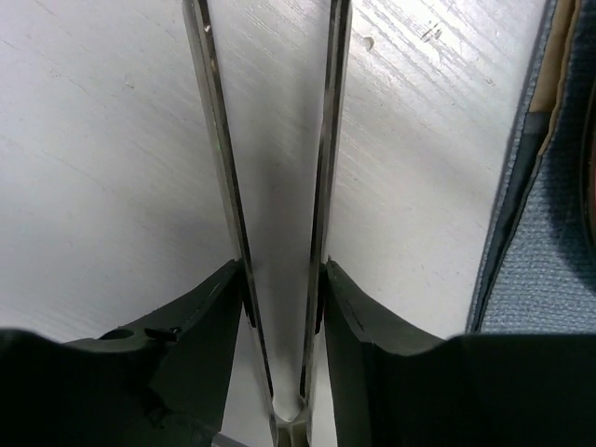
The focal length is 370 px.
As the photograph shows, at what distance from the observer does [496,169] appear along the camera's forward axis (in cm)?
13.1

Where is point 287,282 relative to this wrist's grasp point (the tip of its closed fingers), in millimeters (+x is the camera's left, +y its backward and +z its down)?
(-2, -2, 6)

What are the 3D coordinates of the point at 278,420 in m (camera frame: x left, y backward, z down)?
(0.010, -0.187, 0.099)

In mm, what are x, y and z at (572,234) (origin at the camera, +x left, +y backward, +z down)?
(-102, -134, 2)

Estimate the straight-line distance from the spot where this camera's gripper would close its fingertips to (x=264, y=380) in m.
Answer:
0.06

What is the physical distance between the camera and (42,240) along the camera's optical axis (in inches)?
5.66

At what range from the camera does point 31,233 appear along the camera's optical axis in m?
0.14

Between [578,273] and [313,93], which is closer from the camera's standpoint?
[313,93]

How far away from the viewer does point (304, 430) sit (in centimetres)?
19.0

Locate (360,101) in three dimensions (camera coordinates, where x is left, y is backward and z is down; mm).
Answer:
(-21, -121, -43)

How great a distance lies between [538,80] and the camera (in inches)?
4.57

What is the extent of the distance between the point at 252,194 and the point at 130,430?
0.297ft

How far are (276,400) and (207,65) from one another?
0.15 metres

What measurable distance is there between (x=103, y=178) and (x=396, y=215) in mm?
110

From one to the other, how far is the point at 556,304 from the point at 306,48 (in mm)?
140

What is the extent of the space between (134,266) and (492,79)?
5.85 inches

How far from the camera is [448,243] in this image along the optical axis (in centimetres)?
14.4

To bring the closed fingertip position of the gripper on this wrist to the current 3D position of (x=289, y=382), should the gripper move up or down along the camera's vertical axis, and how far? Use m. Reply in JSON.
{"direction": "down", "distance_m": 0.057}

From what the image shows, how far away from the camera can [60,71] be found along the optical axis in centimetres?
11.7

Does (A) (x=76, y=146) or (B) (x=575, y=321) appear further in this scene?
(B) (x=575, y=321)

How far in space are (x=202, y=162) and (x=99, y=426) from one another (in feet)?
0.31

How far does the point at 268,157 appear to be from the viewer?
0.425ft

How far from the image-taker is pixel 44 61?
11.6cm

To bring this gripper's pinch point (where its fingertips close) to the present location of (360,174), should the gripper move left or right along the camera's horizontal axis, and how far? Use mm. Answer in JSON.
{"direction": "right", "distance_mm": 29}
